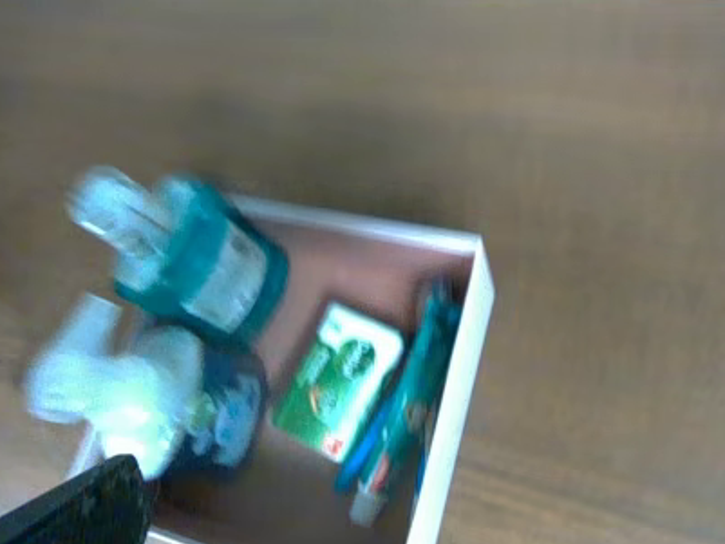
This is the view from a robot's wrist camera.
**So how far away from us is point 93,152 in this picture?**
548 mm, roughly.

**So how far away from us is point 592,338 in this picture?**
371 mm, roughly.

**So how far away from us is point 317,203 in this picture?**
465 mm, roughly.

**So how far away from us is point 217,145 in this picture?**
511 mm, roughly.

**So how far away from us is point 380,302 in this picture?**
420 mm, roughly.

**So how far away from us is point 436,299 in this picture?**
395 mm, roughly.

